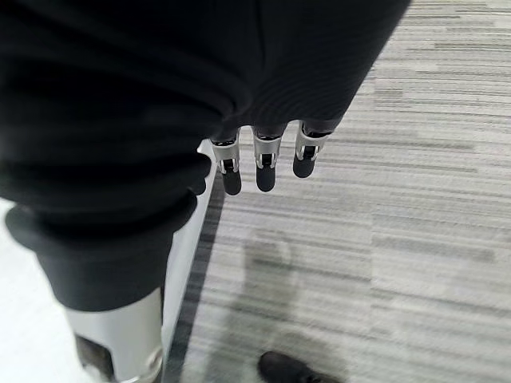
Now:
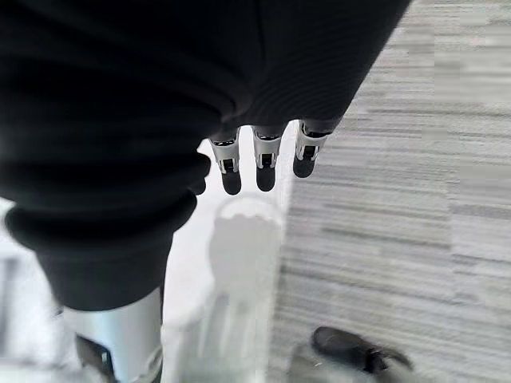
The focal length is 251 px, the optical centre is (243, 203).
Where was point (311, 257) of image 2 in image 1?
[240, 286]
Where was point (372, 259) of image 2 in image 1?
[297, 291]
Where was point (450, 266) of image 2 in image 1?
[368, 300]
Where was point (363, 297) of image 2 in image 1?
[286, 329]
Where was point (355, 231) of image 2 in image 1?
[283, 261]
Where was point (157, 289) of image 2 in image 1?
on the gripper
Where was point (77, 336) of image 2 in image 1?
on the gripper
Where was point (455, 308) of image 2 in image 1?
[370, 343]
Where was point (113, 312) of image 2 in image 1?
on the gripper
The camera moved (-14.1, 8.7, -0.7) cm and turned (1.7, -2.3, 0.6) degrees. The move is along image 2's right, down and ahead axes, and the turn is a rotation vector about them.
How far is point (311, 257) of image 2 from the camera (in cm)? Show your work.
In image 1: (240, 286)
Lens distortion: small
With the camera's turn undone = (240, 286) rotated by (-1.7, 2.3, -0.6) degrees = (251, 294)
Shift in x = 251 - 311 = -60 px
Pixels from centre = 251 - 243 = 8 px
Depth = (focal length · move right - pixels from centre · move ahead) / shift = (251 · (-14.1) - 8 · (-0.7)) / (-60) = (-3539.1 - (-5.6)) / (-60) = -3533.5 / (-60) = 58.9 cm
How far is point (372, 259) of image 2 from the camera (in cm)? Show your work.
In image 1: (297, 291)
Lens distortion: small
With the camera's turn undone = (297, 291) rotated by (-1.7, 2.3, -0.6) degrees = (309, 300)
Shift in x = 309 - 372 = -63 px
Pixels from centre = 309 - 243 = 66 px
Depth = (focal length · move right - pixels from centre · move ahead) / shift = (251 · (-14.1) - 66 · (-0.7)) / (-63) = (-3539.1 - (-46.2)) / (-63) = -3492.9 / (-63) = 55.4 cm
